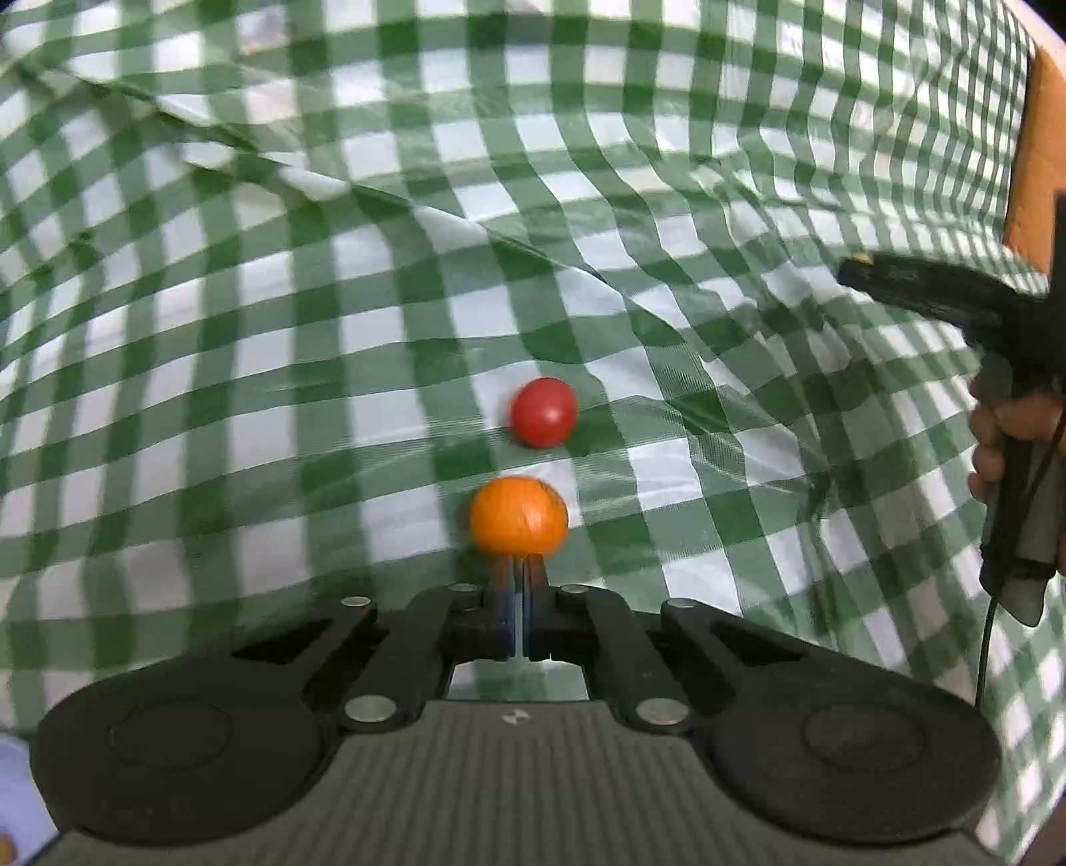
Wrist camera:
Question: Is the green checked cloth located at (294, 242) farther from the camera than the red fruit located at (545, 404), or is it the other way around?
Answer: The more distant is the green checked cloth.

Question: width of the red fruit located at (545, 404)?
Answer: I'd estimate 2.9 cm.

